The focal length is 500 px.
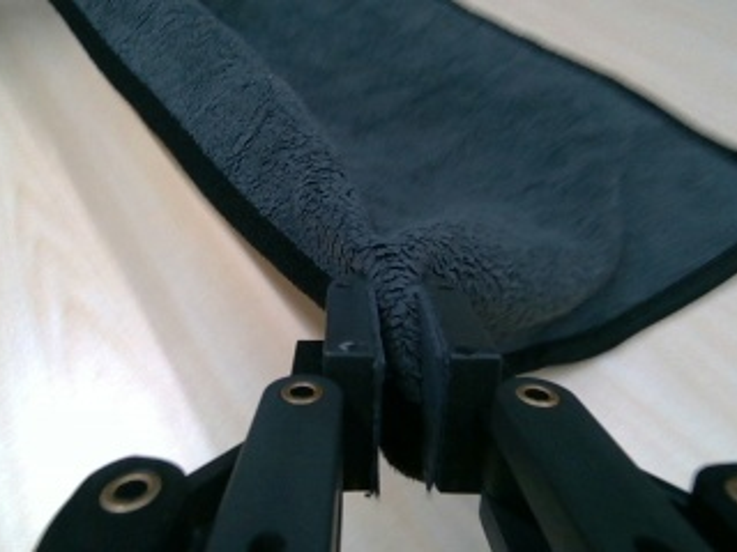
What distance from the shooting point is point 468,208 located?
0.230 metres

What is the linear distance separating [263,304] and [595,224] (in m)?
0.151

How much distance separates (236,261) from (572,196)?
15.9 cm

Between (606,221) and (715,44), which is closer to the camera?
(606,221)

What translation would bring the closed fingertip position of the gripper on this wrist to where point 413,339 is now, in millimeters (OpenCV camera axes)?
(6, 5, -20)

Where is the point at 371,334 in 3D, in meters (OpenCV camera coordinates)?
(0.000, 0.009, 0.081)

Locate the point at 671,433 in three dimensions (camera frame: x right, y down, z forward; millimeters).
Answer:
(106, 55, 181)

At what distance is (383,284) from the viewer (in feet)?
0.382

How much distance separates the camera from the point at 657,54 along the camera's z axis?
0.331m

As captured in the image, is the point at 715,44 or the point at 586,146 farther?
the point at 715,44

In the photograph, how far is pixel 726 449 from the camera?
0.587 ft

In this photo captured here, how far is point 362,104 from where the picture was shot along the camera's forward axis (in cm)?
28.5

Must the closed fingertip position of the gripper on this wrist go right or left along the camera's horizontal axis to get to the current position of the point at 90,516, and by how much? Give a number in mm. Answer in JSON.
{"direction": "left", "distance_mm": 31}

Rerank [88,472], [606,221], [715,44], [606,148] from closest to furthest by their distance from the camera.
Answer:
1. [88,472]
2. [606,221]
3. [606,148]
4. [715,44]

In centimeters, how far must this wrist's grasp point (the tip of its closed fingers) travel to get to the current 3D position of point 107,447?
11.8

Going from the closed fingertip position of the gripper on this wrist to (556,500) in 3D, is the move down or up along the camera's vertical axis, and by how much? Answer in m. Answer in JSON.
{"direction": "down", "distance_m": 0.017}

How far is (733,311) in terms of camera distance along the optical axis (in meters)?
0.213

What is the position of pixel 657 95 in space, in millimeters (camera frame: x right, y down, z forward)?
(170, -107, 303)

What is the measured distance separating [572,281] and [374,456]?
138 millimetres

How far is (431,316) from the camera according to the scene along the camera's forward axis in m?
0.085

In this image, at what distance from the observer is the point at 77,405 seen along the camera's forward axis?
173 millimetres

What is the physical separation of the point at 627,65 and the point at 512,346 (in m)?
0.235

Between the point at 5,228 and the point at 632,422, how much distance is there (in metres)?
0.274

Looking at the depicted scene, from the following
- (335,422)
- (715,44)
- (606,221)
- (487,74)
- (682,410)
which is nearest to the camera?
(335,422)

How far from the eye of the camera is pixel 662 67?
1.055 feet

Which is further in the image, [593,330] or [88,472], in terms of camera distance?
[593,330]

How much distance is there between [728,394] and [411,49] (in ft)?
0.834
